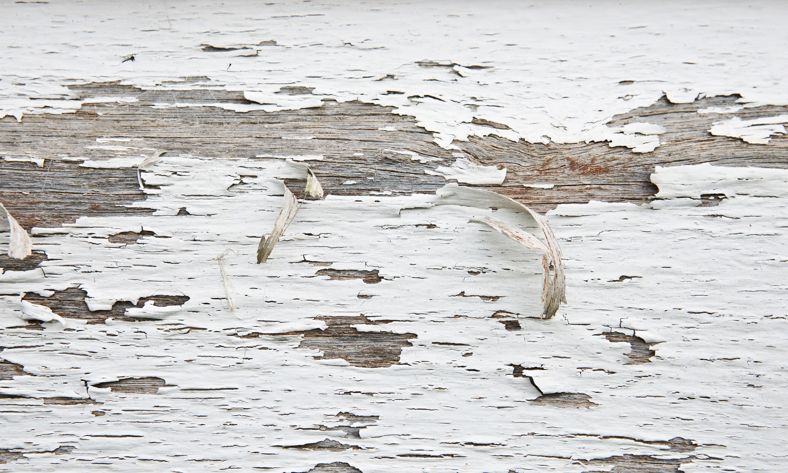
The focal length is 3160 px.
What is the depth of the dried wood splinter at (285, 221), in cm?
97.6
